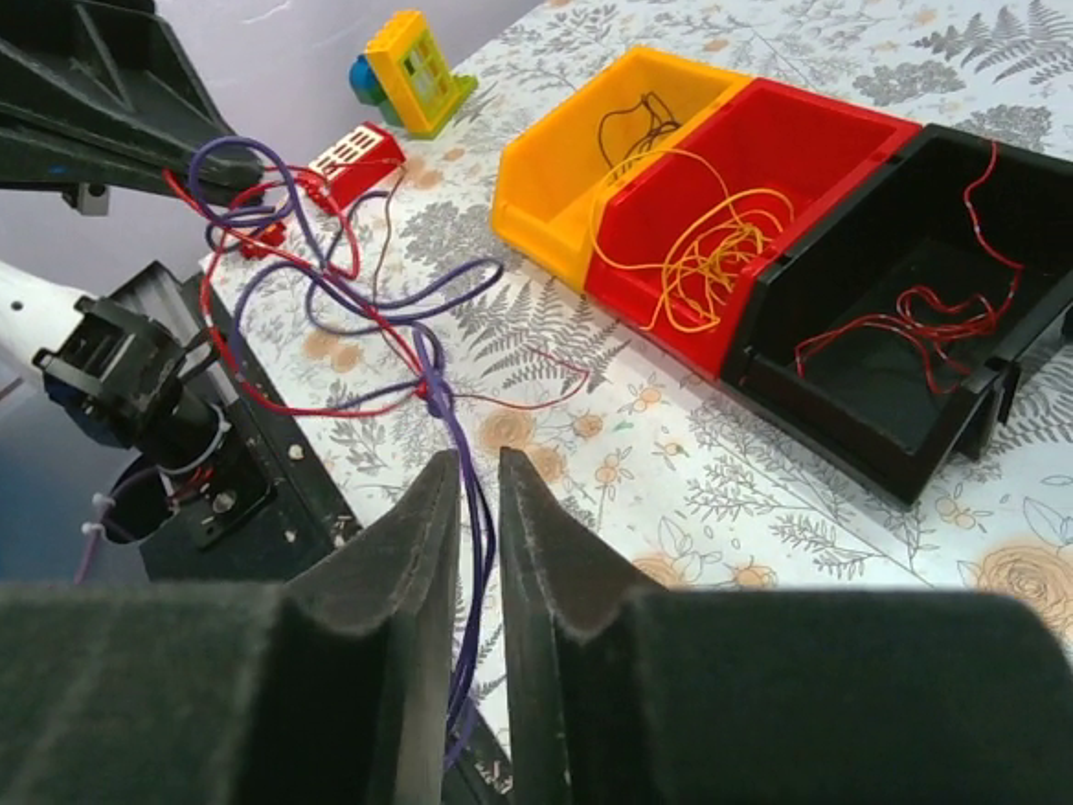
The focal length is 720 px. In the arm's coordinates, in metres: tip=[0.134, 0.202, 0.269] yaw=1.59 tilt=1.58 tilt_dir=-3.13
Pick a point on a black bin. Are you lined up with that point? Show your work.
Black bin: pixel (855, 377)
Going straight down, the gripper lands at: (699, 751)
Gap right in the picture ~ 0.123 m
Gap up in the picture ~ 0.182 m
Picture right, in the arm's axes = (cos(yaw), sin(yaw)) = (cos(1.59), sin(1.59)) = (-0.019, 1.000)
Picture up, in the arm's axes = (-sin(yaw), cos(yaw)) = (-1.000, -0.019)
Move = gap right * picture right + gap up * picture up = 0.123 * (-0.019, 1.000) + 0.182 * (-1.000, -0.019) = (-0.184, 0.120) m
New position = tip + move = (0.134, 0.202) + (-0.184, 0.120) = (-0.050, 0.322) m
Distance to move = sqrt((-0.184)**2 + 0.120**2) = 0.220 m
Lined up (within 0.02 m)? 0.220 >= 0.02, so no
